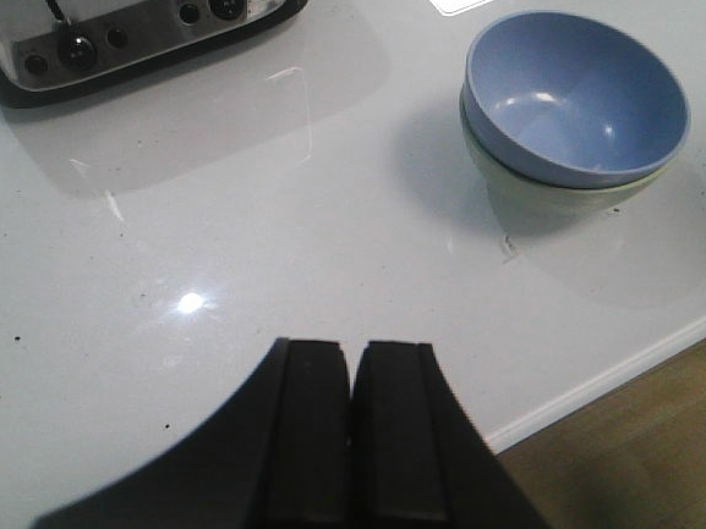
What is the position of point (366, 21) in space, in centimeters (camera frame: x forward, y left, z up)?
(50.6, -1.1, 20.7)

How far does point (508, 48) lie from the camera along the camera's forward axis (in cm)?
39.1

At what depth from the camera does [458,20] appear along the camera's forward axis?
19.65 inches

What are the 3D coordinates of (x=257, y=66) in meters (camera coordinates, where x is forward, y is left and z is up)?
(0.485, 0.078, 0.161)

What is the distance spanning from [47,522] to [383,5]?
519 mm

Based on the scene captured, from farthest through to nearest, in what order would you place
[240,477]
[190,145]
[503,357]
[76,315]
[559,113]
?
[190,145] > [559,113] > [76,315] > [503,357] > [240,477]

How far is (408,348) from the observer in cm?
11.3

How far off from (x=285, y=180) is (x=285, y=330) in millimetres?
116

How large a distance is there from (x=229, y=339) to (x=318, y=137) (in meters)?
0.167

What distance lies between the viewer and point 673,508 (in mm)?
944

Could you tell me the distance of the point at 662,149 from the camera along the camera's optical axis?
1.150 feet

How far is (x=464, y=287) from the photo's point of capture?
1.221 feet

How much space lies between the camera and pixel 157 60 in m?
0.460

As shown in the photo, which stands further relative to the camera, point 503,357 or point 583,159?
point 583,159

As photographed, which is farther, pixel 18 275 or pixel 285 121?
pixel 285 121

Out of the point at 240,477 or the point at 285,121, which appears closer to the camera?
the point at 240,477

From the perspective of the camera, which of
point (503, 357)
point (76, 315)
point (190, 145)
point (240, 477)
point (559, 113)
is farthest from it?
point (190, 145)

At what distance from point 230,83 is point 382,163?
148mm

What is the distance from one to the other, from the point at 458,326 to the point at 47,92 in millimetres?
345

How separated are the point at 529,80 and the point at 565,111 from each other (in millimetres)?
33

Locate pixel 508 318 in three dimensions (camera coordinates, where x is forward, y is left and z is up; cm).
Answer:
(36.1, -9.3, -3.2)

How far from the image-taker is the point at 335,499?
75 mm

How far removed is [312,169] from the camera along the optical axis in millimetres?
427
